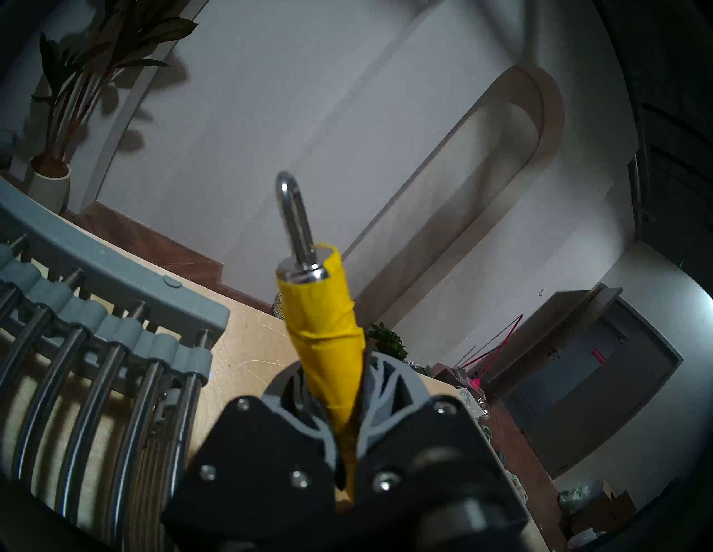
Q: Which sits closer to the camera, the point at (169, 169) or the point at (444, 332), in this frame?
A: point at (169, 169)
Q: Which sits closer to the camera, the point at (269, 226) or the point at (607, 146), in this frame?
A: point at (269, 226)
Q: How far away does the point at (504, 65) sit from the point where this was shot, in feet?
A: 4.0
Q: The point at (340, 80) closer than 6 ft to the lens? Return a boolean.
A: true
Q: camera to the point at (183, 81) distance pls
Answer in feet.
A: 3.5
